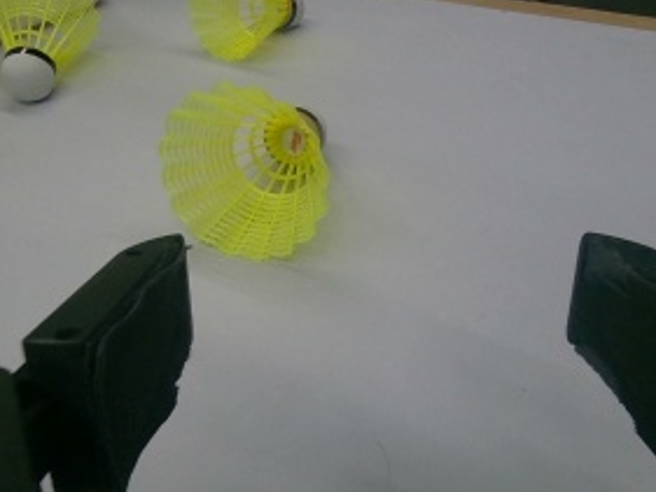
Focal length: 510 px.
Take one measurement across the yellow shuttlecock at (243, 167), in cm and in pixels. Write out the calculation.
Real size ≈ 6.2 cm
Edge pixels: (243, 89), (243, 255)
Apparent size = 255 − 89 = 166 px
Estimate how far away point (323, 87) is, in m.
0.303
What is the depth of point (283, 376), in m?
0.154
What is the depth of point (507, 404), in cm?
14.6
